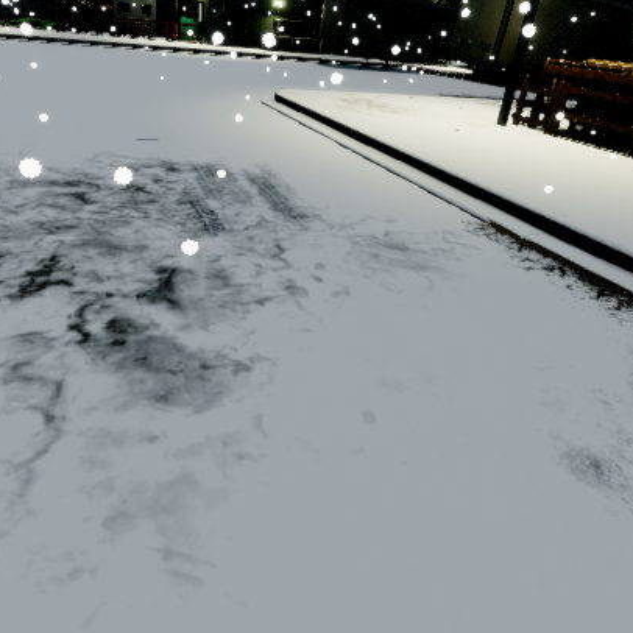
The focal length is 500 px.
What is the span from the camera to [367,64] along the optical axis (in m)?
29.4

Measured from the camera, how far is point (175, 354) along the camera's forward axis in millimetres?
3307

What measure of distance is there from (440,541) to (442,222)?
4.45 meters

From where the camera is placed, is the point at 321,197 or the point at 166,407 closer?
the point at 166,407

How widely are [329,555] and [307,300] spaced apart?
7.05 ft

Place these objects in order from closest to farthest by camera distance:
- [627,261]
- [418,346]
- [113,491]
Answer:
1. [113,491]
2. [418,346]
3. [627,261]

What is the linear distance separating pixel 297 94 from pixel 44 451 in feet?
41.9

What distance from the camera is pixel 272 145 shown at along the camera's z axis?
8736mm

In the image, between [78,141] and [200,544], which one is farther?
[78,141]

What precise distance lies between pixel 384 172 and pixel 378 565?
21.8 ft

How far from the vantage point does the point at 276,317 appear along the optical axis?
3857 mm

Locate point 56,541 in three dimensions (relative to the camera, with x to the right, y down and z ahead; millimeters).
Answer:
(-1089, 922, 2192)

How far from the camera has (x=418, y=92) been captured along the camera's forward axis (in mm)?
19297

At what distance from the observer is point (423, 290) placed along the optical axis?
451cm

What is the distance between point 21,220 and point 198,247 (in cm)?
194

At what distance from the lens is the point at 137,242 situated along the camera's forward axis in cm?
466

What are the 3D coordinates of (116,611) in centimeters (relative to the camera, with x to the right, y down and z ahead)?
(-75, 108, 201)

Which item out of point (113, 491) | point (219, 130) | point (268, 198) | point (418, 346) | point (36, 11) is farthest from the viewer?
point (36, 11)

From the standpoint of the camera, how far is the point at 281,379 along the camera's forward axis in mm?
3256

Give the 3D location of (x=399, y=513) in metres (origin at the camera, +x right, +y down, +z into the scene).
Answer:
(0.39, 0.91, 2.54)

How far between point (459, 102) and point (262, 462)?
1574cm

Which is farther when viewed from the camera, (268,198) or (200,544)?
(268,198)

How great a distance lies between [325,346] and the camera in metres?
3.60
